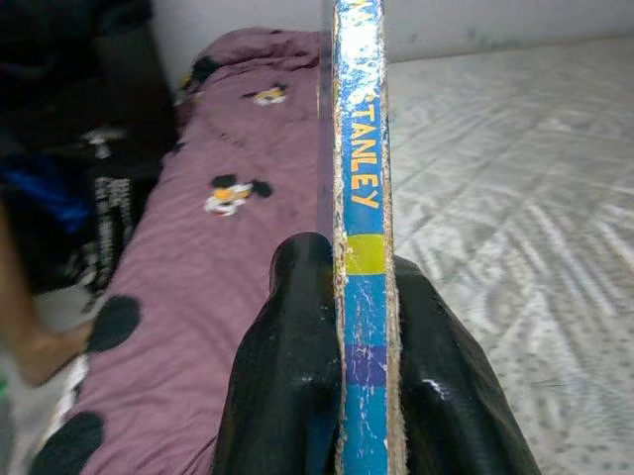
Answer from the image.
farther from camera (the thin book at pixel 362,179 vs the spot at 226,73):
The spot at 226,73
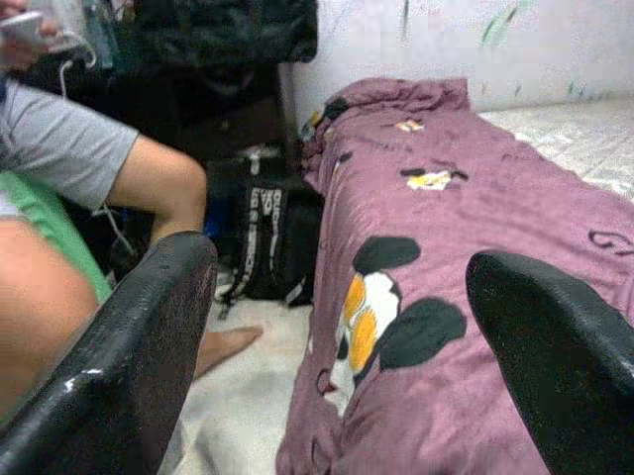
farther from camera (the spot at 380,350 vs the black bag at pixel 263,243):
The black bag at pixel 263,243
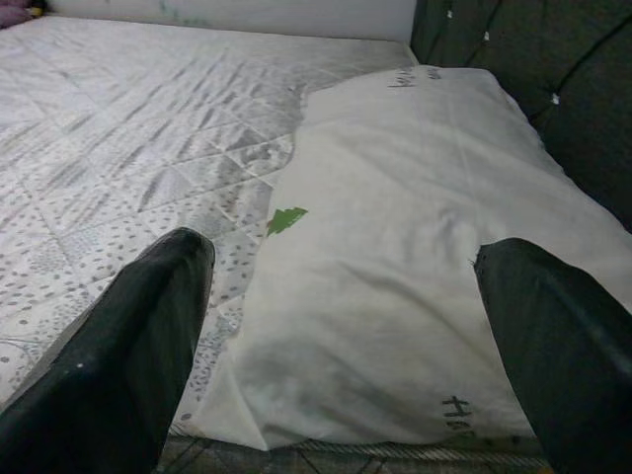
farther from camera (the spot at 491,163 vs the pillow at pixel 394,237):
The spot at 491,163
